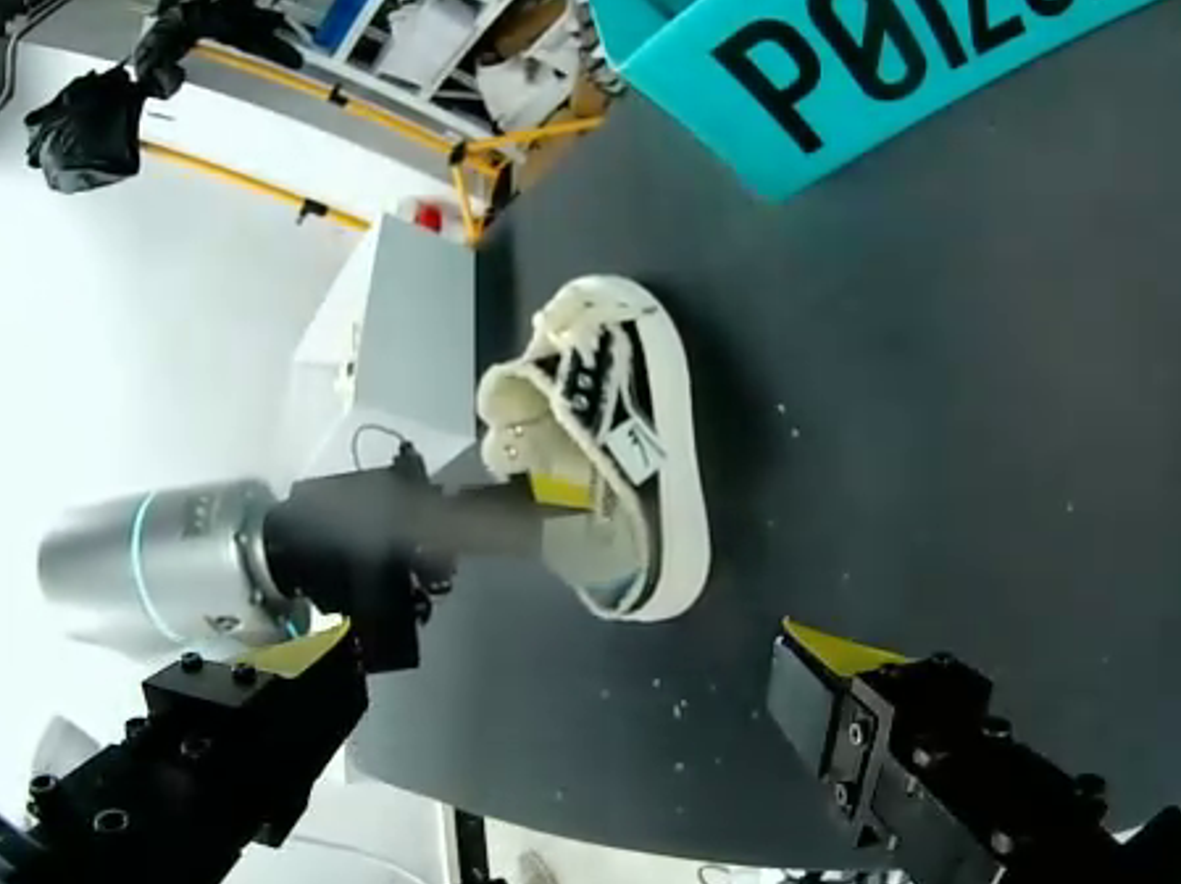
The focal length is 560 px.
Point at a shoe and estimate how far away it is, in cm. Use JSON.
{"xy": [587, 414], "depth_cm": 31.0}
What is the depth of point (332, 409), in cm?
87.1
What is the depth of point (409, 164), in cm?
208.9
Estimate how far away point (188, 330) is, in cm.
149.6
